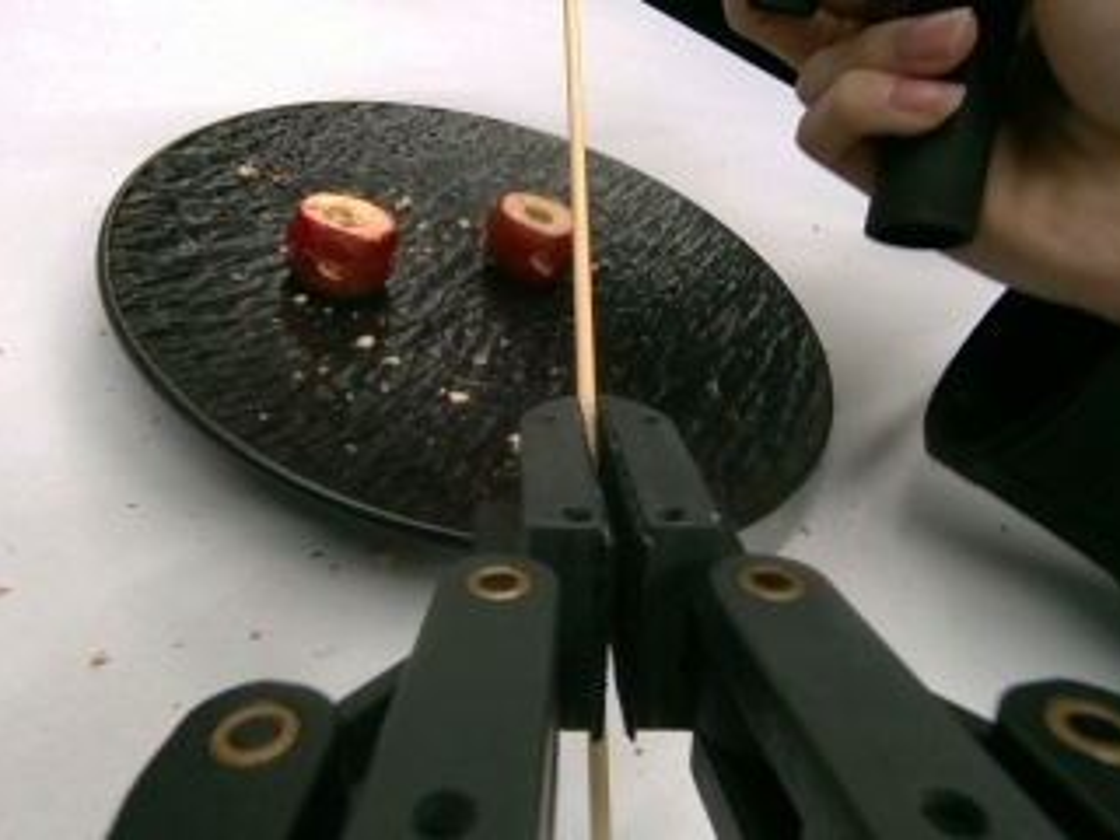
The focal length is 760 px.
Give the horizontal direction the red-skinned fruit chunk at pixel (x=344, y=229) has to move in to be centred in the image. Right
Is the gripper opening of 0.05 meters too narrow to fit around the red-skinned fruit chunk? No
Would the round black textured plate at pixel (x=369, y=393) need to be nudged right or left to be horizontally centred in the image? Right
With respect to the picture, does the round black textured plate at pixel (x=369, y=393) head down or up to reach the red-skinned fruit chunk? Up
